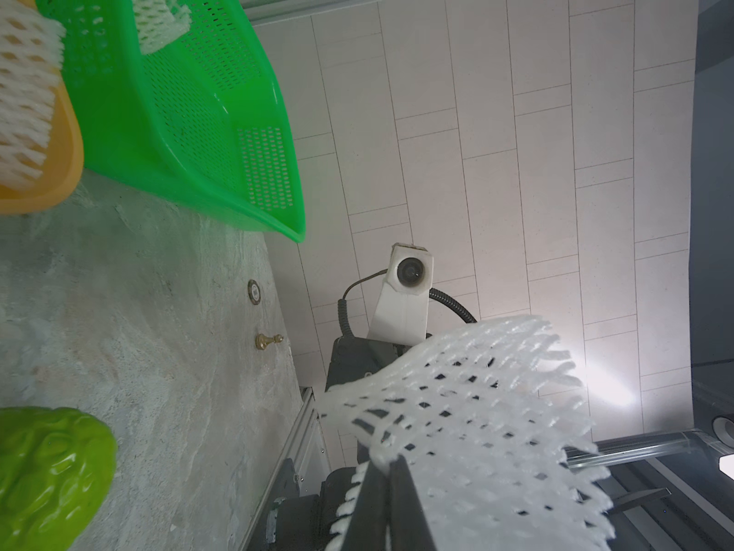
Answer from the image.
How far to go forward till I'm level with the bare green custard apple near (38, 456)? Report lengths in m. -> 0.025 m.
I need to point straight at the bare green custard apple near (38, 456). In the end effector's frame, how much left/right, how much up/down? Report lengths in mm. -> 151 mm left / 31 mm down.
